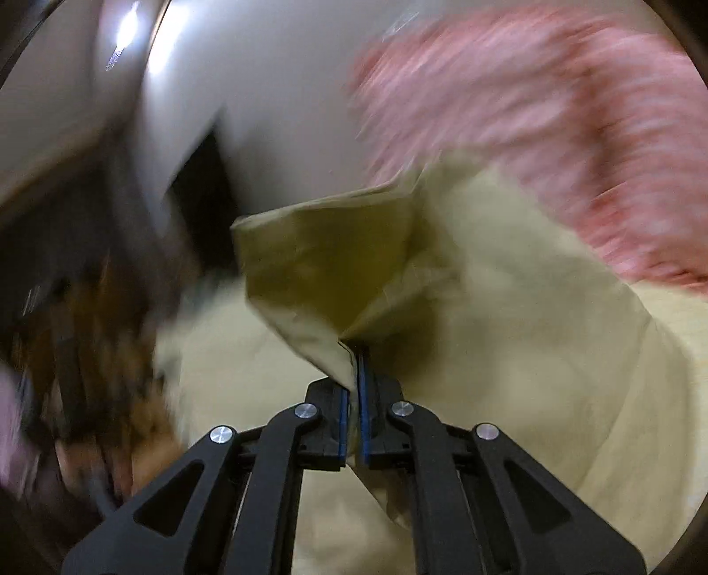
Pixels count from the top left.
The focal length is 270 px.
1. Give me the depth of pixel (465,119). Answer in inches. Round it.
roughly 14 in
2. How far away from the viewer does pixel (404,157) sit? Answer in inches. Round it.
roughly 18 in
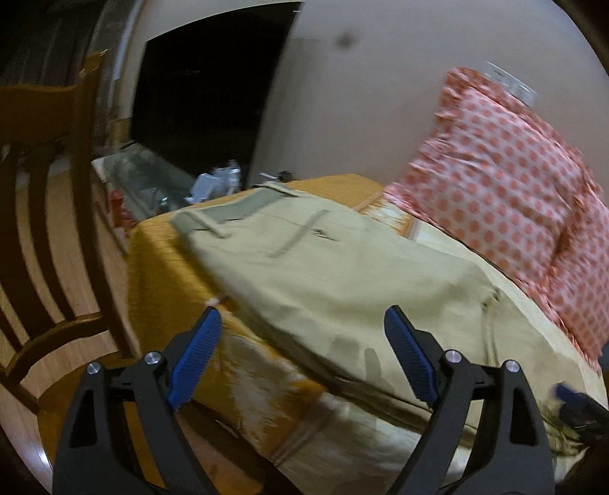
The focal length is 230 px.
3. Give me the depth of pixel (198,334). Answer in inches. Round it.
roughly 3 in
4. How far away from the viewer does pixel (442,268) sit? Answer in inches. Round it.
roughly 9 in
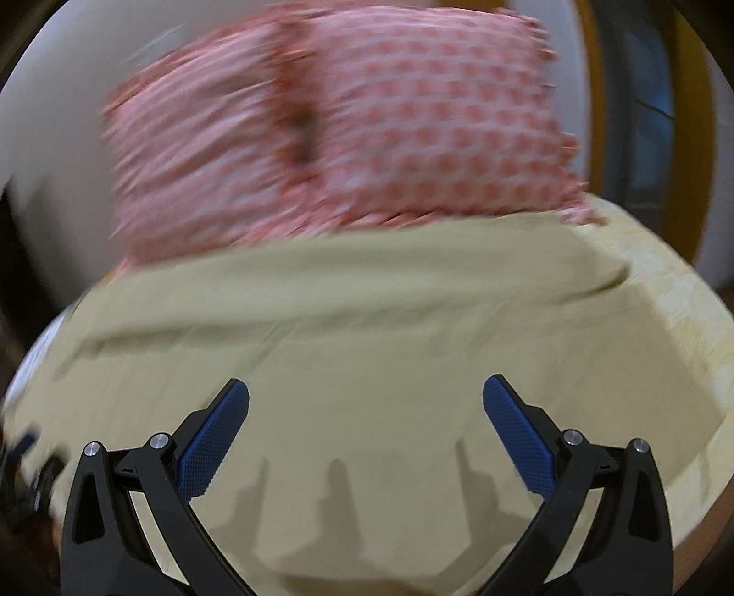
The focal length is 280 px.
5. Give me the depth of pixel (581,328). Answer in inches. Round it.
roughly 7 in
6. How far away from the viewer does pixel (310,435) sit? Answer in inches. Round it.
roughly 6 in
